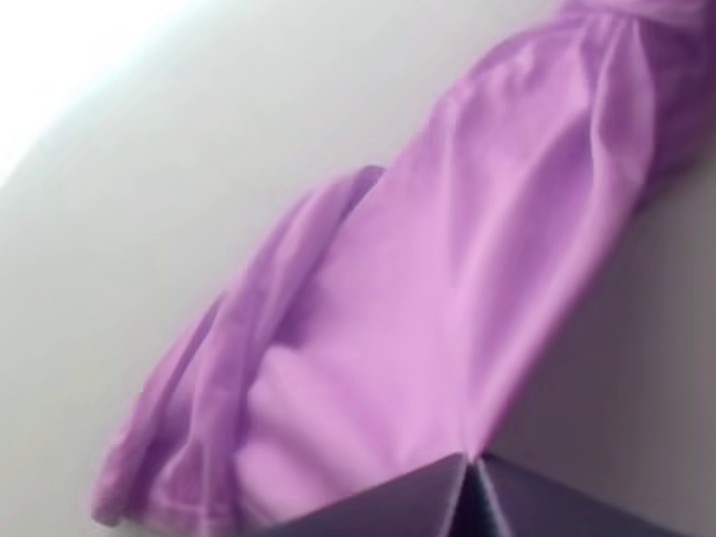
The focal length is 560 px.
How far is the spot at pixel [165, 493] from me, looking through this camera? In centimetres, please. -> Roughly 29.2cm.
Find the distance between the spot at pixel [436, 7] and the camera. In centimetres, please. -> I'd estimate 41.3cm.
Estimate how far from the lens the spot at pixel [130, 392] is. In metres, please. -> I'd estimate 0.346m.
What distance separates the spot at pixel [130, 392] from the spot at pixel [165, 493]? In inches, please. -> Approximately 3.2in.
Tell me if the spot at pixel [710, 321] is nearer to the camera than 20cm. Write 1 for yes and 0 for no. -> 0
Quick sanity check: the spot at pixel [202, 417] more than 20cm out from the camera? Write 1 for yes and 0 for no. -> 1
